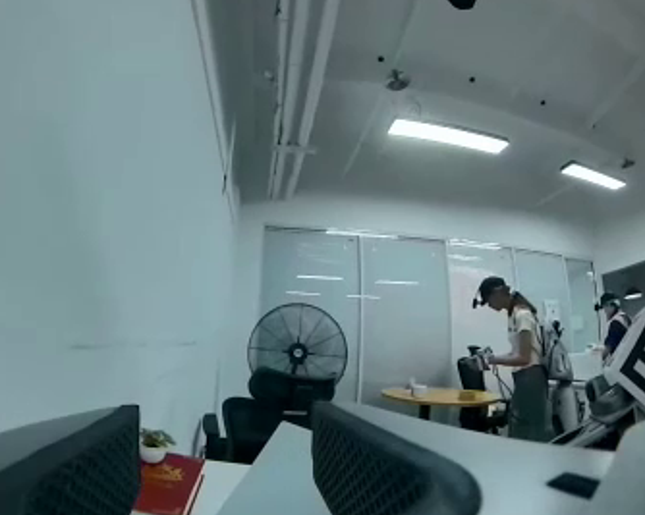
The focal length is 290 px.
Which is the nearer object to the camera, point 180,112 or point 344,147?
point 180,112

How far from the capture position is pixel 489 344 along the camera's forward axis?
10.922 ft

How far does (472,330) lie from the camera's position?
130.59 inches

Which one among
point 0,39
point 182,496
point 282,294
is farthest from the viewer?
point 282,294

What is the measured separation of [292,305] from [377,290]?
1221mm

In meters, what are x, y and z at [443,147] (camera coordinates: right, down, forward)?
(1.618, -1.404, 3.807)

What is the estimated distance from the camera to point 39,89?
0.204m

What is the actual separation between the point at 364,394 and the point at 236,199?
2280 millimetres

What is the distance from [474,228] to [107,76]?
4026mm

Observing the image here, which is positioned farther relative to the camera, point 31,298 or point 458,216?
point 458,216

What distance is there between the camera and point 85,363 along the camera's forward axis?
1.106 ft

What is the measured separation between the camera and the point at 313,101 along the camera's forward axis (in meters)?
1.940

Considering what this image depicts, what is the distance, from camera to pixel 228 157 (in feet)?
5.969

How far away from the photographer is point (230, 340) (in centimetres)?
266.9

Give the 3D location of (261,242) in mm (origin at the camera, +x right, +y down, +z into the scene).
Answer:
(-628, -166, 3030)

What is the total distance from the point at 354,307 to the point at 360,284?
25.4cm

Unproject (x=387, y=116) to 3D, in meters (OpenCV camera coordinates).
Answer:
(0.751, -1.498, 3.104)

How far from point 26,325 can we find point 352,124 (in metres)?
3.444

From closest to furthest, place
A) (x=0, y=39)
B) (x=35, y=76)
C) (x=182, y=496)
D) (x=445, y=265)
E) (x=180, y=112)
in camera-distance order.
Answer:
(x=0, y=39) → (x=35, y=76) → (x=182, y=496) → (x=180, y=112) → (x=445, y=265)

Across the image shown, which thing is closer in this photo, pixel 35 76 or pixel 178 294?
pixel 35 76

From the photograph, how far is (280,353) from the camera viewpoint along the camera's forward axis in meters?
2.179

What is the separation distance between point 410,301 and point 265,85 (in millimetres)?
2629

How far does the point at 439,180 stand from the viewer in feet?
12.362
